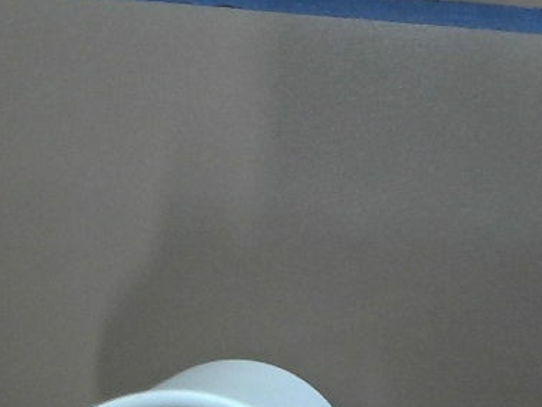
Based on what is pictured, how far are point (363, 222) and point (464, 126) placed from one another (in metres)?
0.05

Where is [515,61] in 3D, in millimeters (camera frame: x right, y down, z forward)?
(91, -53, 242)

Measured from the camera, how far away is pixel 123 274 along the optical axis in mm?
256

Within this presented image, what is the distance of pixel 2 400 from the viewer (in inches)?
10.15

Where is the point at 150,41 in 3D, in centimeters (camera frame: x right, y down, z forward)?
(-4.6, -6.3, 26.2)

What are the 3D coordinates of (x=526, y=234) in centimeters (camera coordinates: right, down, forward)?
(9.4, 1.1, 23.7)

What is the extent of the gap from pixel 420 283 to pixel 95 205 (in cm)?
12.5

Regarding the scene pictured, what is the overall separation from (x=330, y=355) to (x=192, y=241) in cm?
6.6

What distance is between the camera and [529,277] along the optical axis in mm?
235

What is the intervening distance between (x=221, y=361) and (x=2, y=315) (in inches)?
3.41

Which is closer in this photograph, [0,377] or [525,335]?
[525,335]

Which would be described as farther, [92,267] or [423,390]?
[92,267]

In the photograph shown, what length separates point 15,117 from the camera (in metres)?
0.27

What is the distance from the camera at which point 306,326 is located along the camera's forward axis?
0.24 metres

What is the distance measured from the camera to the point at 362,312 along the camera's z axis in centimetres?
24.2

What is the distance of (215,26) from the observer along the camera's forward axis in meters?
0.26

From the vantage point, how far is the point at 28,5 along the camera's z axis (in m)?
0.27

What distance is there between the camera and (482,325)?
0.24m

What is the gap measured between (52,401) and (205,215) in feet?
0.29

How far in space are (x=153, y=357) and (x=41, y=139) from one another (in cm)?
9.4
